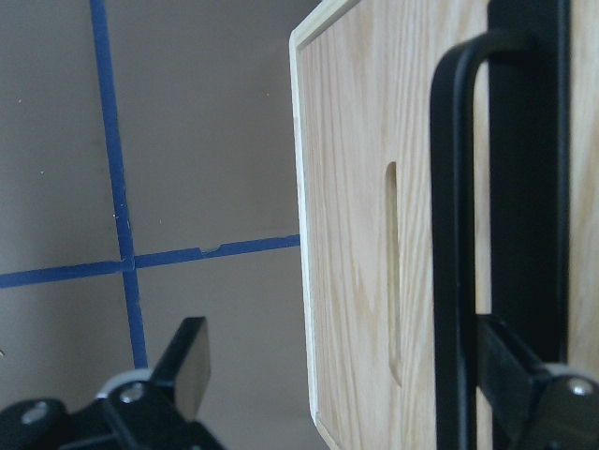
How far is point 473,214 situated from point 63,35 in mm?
303

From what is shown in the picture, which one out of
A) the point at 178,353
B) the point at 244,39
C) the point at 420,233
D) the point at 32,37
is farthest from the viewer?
the point at 244,39

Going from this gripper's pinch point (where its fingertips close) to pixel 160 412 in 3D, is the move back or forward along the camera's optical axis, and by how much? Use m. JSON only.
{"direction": "back", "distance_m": 0.066}

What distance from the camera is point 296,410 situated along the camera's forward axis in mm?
391

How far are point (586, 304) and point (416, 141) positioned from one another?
10.1cm

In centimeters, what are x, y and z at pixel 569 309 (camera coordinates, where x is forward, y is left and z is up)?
(13.8, -8.3, -2.7)

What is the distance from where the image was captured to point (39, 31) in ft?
0.969

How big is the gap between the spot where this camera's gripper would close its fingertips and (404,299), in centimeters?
7.9

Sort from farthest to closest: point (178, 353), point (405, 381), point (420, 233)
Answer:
1. point (405, 381)
2. point (420, 233)
3. point (178, 353)

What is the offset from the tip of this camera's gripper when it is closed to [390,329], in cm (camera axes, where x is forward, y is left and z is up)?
(8.8, -3.6, -2.1)

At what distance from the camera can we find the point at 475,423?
13.9cm

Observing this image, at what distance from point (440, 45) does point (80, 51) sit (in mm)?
250

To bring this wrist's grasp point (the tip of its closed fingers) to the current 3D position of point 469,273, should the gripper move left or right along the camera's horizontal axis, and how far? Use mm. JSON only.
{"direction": "right", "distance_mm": 38}

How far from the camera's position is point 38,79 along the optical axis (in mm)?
298

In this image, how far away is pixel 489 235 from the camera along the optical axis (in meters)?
0.163

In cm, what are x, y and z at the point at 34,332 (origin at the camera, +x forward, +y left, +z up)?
(31.4, 19.6, -7.8)

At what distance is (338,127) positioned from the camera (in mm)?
283

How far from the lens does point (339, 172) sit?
28.8 cm

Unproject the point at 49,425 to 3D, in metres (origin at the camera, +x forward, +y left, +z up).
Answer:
(0.089, 0.053, -0.041)

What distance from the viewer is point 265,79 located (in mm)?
348

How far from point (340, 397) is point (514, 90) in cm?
25.4

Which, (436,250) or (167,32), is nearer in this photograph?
(436,250)

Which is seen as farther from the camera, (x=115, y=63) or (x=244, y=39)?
(x=244, y=39)

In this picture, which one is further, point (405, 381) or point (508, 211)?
point (405, 381)

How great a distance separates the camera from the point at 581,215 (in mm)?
133

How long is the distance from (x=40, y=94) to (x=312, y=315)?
25.9 cm

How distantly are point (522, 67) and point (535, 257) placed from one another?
6.2 centimetres
